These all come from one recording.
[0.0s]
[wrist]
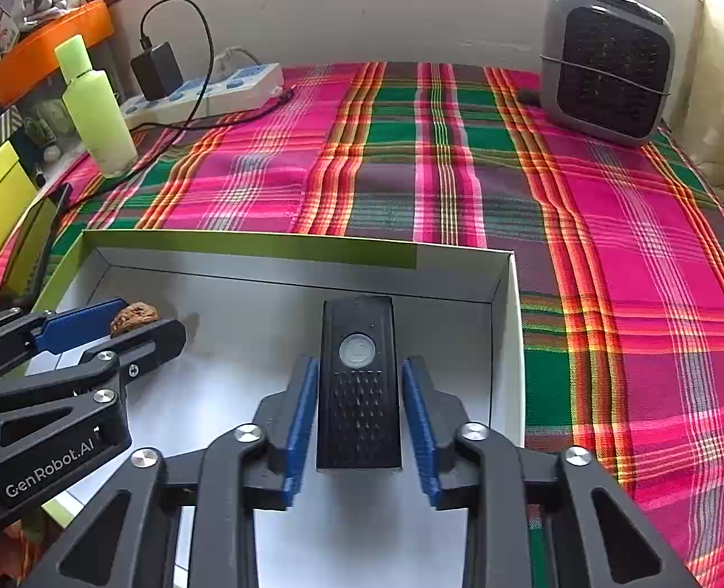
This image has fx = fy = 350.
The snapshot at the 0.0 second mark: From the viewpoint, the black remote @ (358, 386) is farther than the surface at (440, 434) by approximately 3.6 centimeters.
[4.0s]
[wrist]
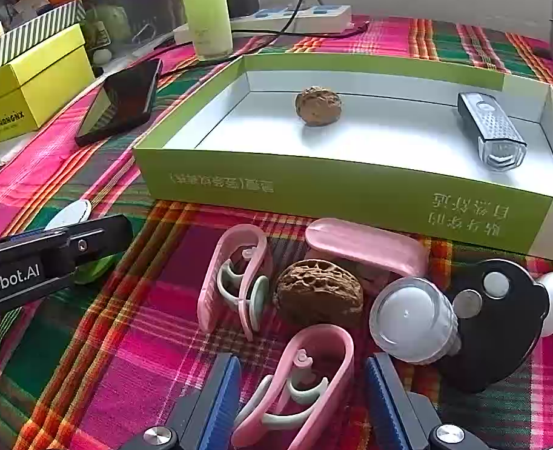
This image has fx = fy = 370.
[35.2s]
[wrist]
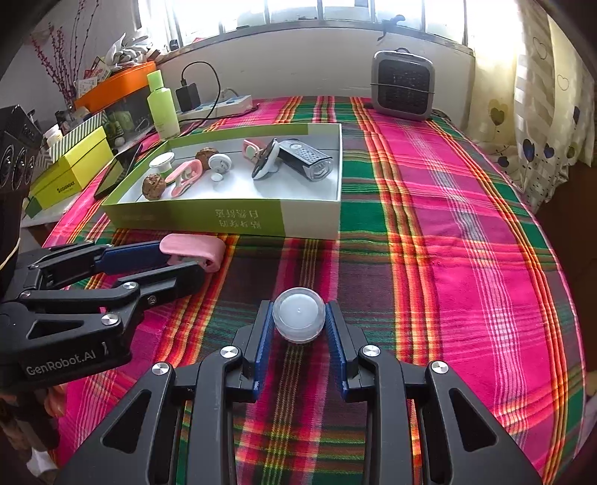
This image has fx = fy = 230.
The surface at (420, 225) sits 16.7 centimeters from the camera.
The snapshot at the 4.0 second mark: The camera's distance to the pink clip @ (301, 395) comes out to 10.5 centimeters.
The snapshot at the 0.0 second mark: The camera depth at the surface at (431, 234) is 18.0 centimeters.
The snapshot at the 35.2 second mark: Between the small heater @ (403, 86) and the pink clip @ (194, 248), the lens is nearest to the pink clip.
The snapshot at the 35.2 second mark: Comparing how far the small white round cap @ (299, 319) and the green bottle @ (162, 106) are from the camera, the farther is the green bottle.
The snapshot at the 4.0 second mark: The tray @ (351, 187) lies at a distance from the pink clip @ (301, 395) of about 8.9 centimeters.
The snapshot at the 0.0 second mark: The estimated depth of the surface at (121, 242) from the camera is 16.6 centimeters.
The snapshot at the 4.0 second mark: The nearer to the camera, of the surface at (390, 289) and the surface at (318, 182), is the surface at (390, 289).
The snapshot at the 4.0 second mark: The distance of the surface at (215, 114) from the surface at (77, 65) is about 33.4 centimeters.
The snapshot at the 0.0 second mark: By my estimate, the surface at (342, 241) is 13.6 centimeters from the camera.
